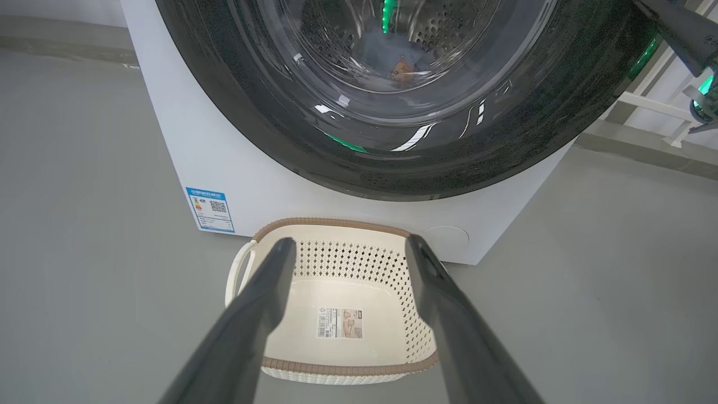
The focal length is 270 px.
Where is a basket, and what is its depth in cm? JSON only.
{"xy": [352, 337], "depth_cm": 43.7}
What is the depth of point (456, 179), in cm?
37.0
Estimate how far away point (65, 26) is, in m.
0.86
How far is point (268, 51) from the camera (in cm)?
30.5
